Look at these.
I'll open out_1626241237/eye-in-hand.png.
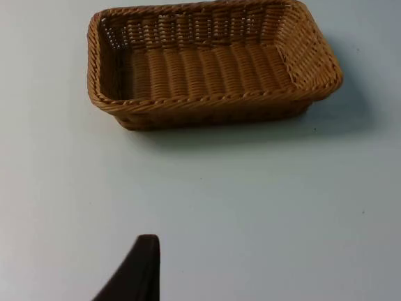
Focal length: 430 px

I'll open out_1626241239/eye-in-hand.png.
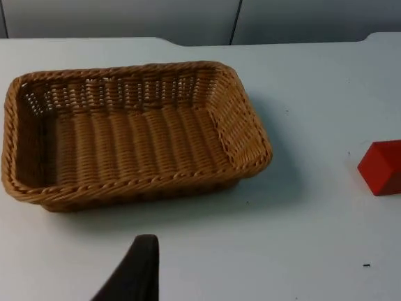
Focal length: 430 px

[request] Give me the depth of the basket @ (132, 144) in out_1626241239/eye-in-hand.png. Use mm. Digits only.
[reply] 560
